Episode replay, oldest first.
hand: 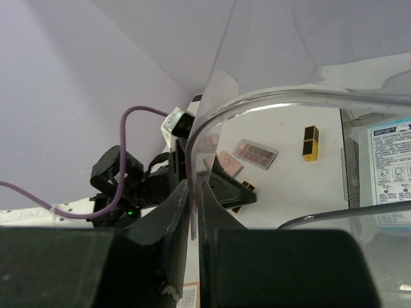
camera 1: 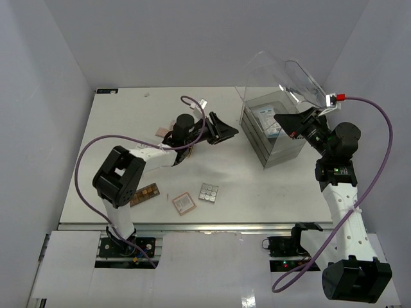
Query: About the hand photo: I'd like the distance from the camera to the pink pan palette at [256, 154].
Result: approximately 626 mm
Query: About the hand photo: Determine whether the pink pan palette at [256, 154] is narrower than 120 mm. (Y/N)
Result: Y
